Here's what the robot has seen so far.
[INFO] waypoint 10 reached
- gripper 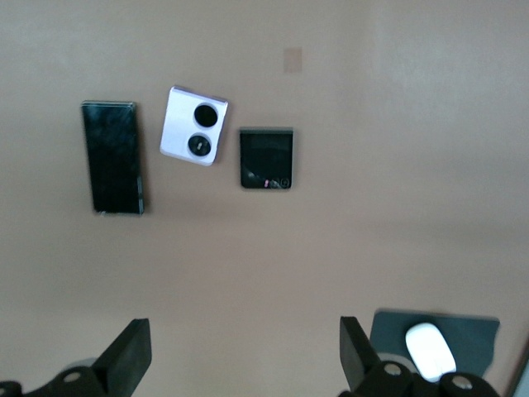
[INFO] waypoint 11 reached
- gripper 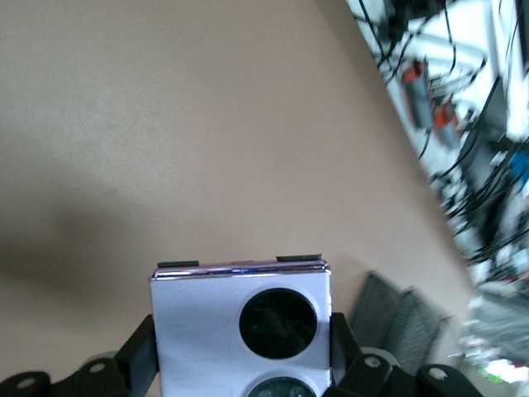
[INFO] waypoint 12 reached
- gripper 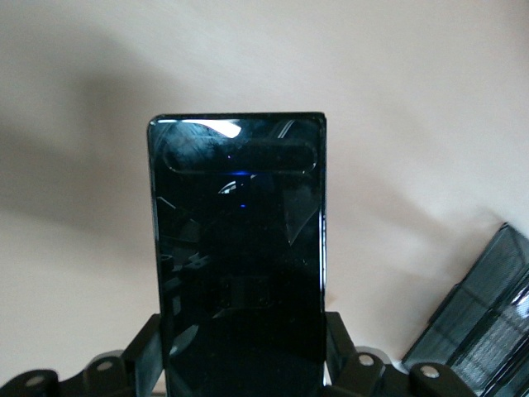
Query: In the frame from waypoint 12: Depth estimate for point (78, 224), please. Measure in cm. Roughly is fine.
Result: Approx. 25 centimeters.
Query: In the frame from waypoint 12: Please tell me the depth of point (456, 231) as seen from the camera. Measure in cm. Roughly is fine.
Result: Approx. 49 centimeters.
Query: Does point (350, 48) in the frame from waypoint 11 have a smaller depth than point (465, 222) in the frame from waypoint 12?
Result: Yes.
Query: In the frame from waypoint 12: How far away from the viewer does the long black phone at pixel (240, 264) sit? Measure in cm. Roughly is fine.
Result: Approx. 13 centimeters.
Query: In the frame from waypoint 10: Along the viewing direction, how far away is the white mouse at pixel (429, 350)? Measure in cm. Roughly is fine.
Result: Approx. 51 centimeters.
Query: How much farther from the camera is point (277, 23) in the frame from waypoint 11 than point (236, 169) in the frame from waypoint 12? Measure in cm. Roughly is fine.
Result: 18 centimeters.
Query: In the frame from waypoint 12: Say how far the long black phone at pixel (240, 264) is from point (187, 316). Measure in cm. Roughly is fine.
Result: Approx. 3 centimeters.
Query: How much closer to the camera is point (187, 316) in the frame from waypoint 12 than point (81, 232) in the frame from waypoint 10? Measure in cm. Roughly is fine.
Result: 35 centimeters.
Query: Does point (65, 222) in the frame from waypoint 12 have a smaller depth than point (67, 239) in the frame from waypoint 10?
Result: Yes.
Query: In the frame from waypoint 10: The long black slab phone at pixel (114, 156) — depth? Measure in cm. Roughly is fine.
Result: Approx. 44 centimeters.
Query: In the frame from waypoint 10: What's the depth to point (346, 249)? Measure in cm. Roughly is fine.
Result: Approx. 48 centimeters.
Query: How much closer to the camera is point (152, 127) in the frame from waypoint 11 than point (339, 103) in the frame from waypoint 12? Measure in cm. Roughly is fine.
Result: 6 centimeters.
